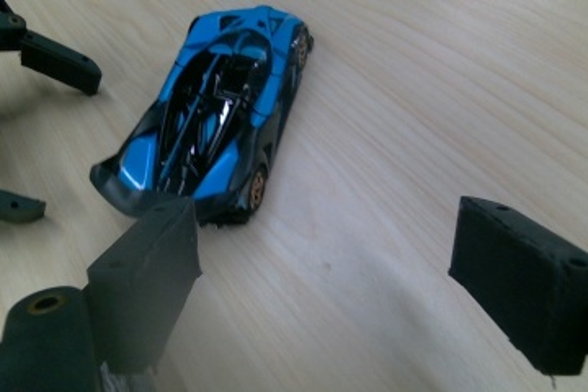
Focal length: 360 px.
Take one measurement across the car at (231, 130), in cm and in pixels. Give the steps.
Physical size ≈ 7.0 cm
Opposite edges: (163, 83), (274, 159)
Apparent size = √((274 - 163)² + (159 - 83)²) = 135 px
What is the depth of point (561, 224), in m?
0.148
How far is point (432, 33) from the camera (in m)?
0.207
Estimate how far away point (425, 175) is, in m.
0.167
